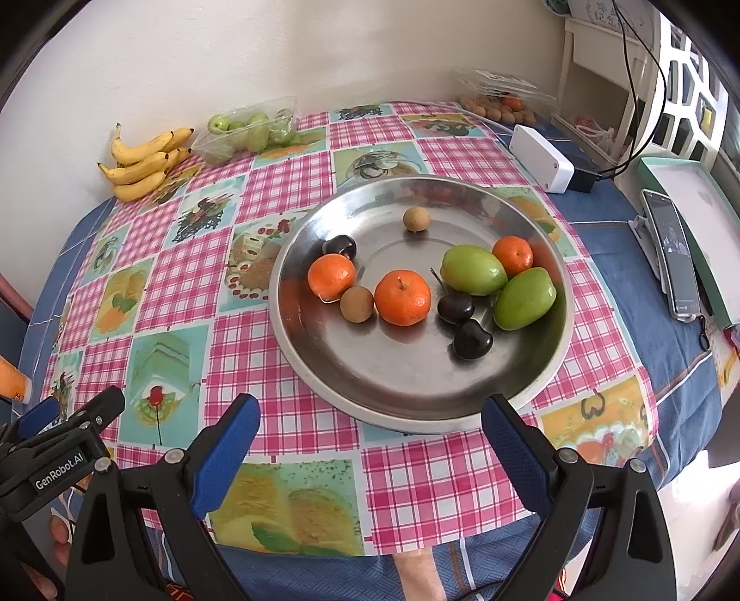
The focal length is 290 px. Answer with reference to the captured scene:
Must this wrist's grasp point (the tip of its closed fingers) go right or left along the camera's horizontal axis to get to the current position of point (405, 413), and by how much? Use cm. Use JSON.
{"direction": "right", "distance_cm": 2.1}

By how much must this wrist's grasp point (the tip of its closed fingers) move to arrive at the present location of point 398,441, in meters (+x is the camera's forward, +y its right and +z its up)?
(0.041, 0.018, -0.043)

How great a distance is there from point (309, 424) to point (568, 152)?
1.798 feet

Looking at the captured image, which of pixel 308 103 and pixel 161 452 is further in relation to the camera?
pixel 308 103

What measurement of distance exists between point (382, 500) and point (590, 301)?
0.240 meters

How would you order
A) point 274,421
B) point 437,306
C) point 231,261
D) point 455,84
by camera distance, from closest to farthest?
point 274,421 → point 437,306 → point 231,261 → point 455,84

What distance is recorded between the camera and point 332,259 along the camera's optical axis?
20.9 cm

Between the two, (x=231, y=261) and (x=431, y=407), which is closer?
(x=431, y=407)

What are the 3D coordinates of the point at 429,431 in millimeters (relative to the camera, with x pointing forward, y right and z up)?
(144, 33, -62)

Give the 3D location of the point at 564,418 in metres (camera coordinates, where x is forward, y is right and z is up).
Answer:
(0.160, 0.140, -0.073)

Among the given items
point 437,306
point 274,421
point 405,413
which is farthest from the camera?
point 437,306

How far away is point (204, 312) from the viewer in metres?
0.240

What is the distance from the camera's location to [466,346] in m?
0.182

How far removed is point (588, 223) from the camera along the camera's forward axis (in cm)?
25.2

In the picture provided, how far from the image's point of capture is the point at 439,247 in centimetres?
24.6

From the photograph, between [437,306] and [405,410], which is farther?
[437,306]

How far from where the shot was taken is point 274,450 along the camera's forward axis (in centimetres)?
17.4

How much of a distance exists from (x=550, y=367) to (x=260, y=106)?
0.596 meters

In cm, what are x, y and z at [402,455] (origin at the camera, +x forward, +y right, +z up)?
(16.5, 2.1, -8.8)

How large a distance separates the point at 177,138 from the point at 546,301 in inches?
26.02

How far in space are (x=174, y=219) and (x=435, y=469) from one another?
0.444 meters

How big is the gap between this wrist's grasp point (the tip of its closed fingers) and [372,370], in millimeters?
67

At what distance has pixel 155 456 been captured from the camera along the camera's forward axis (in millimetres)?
171

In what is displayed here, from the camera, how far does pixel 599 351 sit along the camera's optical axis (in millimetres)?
181

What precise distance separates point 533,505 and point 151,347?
31.9cm

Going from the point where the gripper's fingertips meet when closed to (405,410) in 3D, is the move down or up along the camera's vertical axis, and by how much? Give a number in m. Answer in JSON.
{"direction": "down", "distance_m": 0.021}

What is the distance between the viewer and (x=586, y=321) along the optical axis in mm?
195
